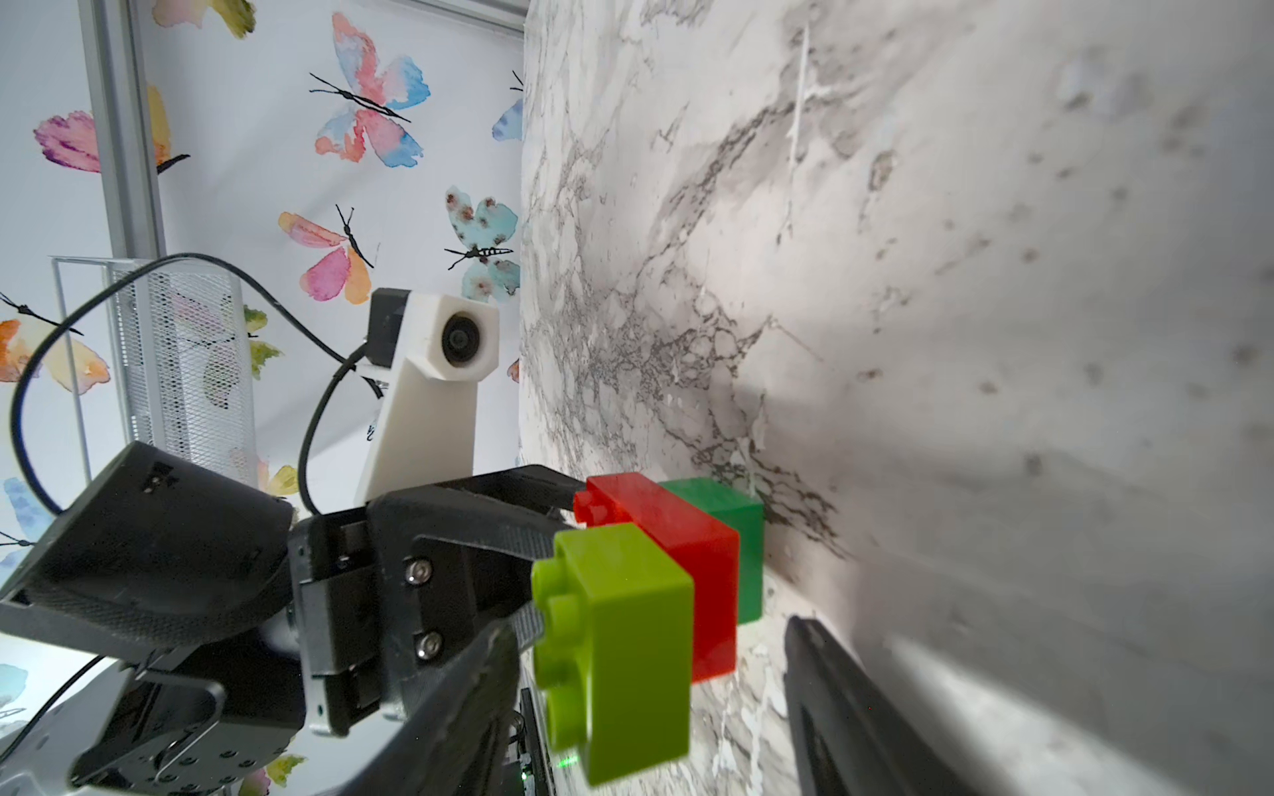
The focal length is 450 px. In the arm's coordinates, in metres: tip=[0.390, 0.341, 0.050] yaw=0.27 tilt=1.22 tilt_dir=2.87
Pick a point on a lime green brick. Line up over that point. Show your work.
Lime green brick: pixel (612, 592)
Going straight down, the gripper lands at: (724, 632)
Offset right in the picture ≈ 0.015 m (measured in the arm's xy plane; from this camera angle, the point appears left of the landing spot)
Offset up in the picture ≈ 0.018 m
Picture right, in the arm's axes = (cos(yaw), sin(yaw)) = (cos(0.27), sin(0.27)) = (0.964, 0.267)
Picture up, in the arm's axes = (-sin(yaw), cos(yaw)) = (-0.267, 0.964)
Move = offset right * picture right + offset up * picture up = 0.015 * (0.964, 0.267) + 0.018 * (-0.267, 0.964) = (0.010, 0.021) m
New position = tip + move = (0.390, 0.341) + (0.010, 0.021) = (0.400, 0.362) m
Distance to move = sqrt(0.010^2 + 0.021^2) = 0.023 m
Lined up before moving (within 0.02 m)? 0.023 >= 0.02, so no
